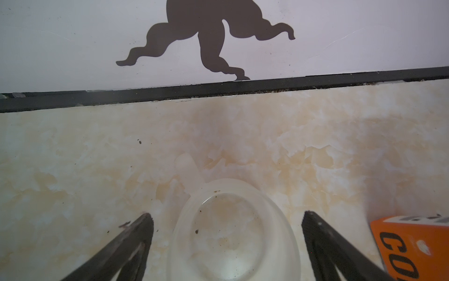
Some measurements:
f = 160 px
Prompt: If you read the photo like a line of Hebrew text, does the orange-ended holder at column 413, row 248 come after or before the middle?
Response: before

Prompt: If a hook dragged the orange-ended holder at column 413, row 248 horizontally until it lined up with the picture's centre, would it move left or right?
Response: left

